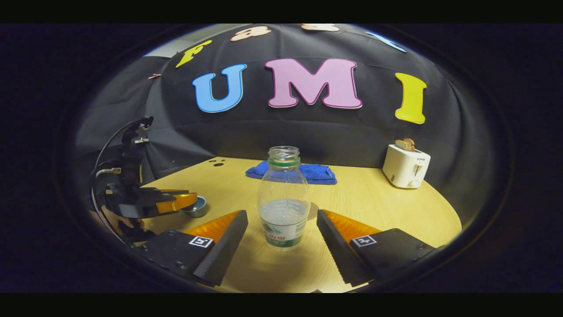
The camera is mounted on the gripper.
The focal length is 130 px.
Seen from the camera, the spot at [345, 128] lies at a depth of 0.506 metres.
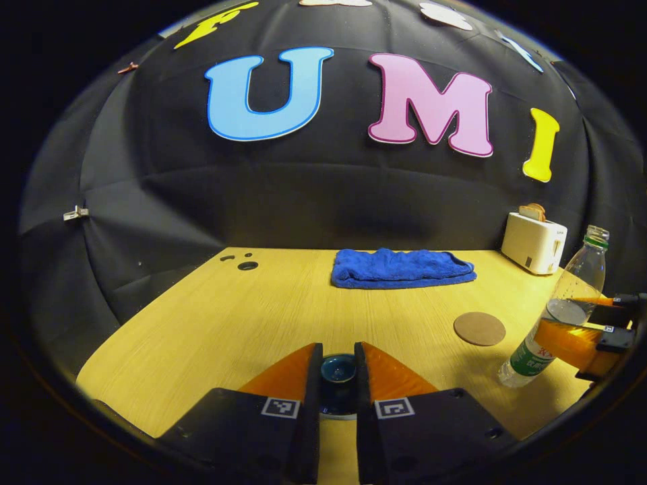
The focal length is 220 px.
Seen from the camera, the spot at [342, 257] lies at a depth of 0.573 metres.
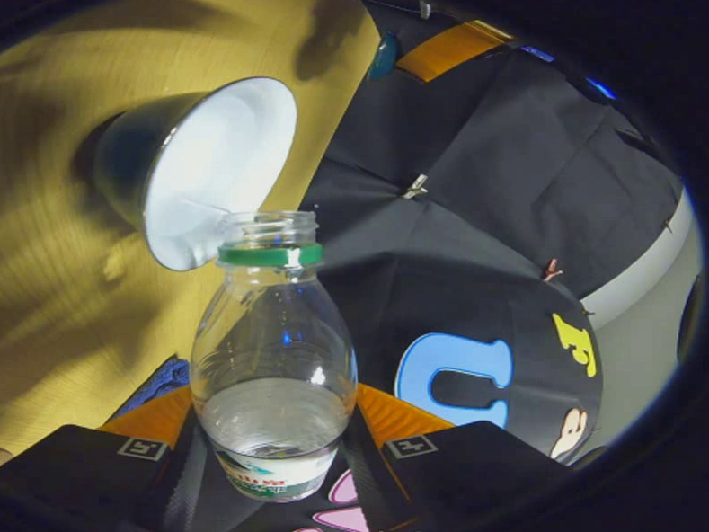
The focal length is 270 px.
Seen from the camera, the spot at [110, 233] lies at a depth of 0.095 metres.
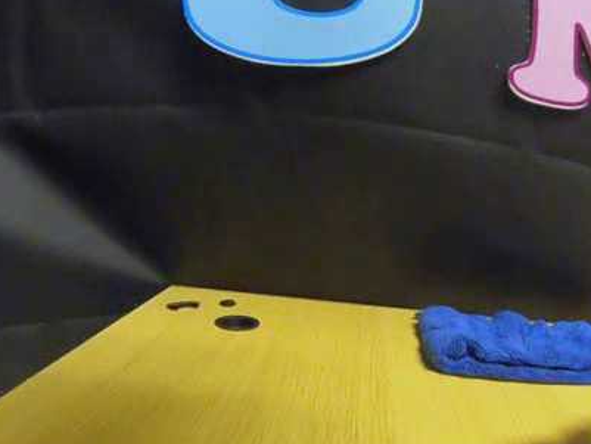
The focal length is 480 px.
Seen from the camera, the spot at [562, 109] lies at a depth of 0.545 metres.
